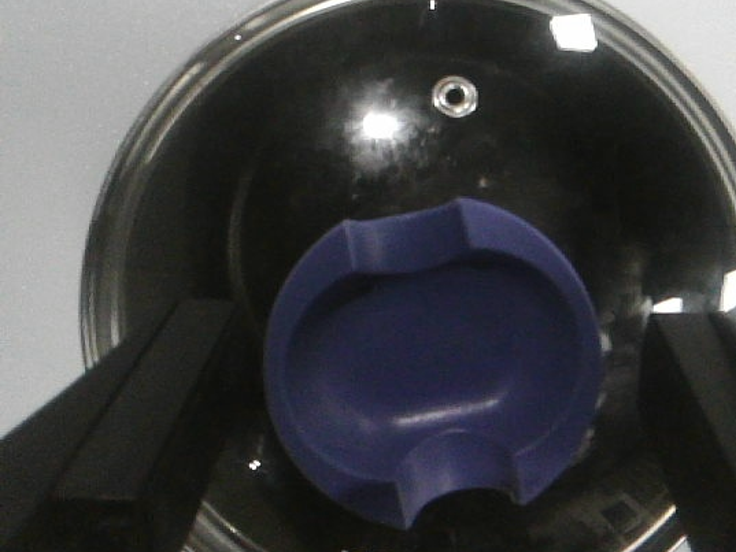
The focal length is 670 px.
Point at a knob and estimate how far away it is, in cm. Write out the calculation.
Position in the image: (437, 365)
Edges: (266, 397), (599, 332)
Size in pixels = √((599 - 266)² + (397 - 332)²) = 339 px
Physical size ≈ 5.9 cm
Depth = focal length × physical size / size in pixels = 670 × 5.9 / 339 = 11.7 cm
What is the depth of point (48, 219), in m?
0.256
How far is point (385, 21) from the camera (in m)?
0.169
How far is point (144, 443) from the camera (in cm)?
7.7
